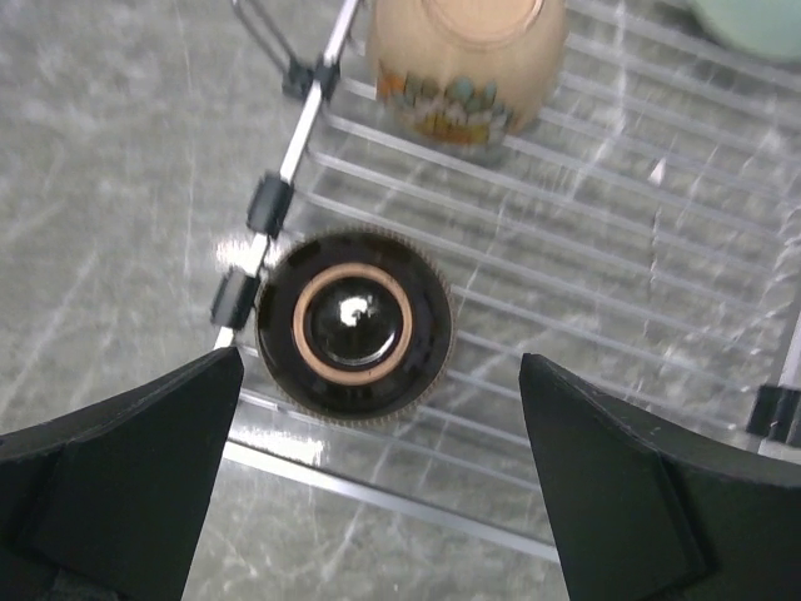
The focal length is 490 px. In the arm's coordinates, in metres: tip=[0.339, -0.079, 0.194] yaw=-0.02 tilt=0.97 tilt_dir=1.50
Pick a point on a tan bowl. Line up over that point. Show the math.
Tan bowl: pixel (466, 69)
Spot straight below the gripper: (374, 356)
Gap right in the image ≈ 0.041 m
Gap up in the image ≈ 0.138 m
Image right, in the arm's axes = (cos(yaw), sin(yaw)) = (cos(-0.02), sin(-0.02)) = (1.000, -0.020)
Image up, in the arm's axes = (-sin(yaw), cos(yaw)) = (0.020, 1.000)
Move = gap right × image right + gap up × image up = 0.041 × (1.000, -0.020) + 0.138 × (0.020, 1.000) = (0.044, 0.137) m
Goal = tip + move = (0.339, -0.079) + (0.044, 0.137) = (0.383, 0.058) m
Length of the move = √(0.044² + 0.137²) = 0.144 m
Lined up before moving (within 0.02 m)? 0.144 ≥ 0.02, so no
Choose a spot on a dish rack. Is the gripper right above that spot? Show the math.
Dish rack: pixel (621, 244)
Spot straight below the gripper: (374, 356)
Gap right in the image ≈ 0.169 m
Gap up in the image ≈ 0.075 m
Image right, in the arm's axes = (cos(yaw), sin(yaw)) = (cos(-0.02), sin(-0.02)) = (1.000, -0.020)
Image up, in the arm's axes = (-sin(yaw), cos(yaw)) = (0.020, 1.000)
Move = gap right × image right + gap up × image up = 0.169 × (1.000, -0.020) + 0.075 × (0.020, 1.000) = (0.171, 0.072) m
Goal = tip + move = (0.339, -0.079) + (0.171, 0.072) = (0.510, -0.007) m
Length of the move = √(0.171² + 0.072²) = 0.186 m
Lined up (within 0.02 m)? 0.186 ≥ 0.02, so no
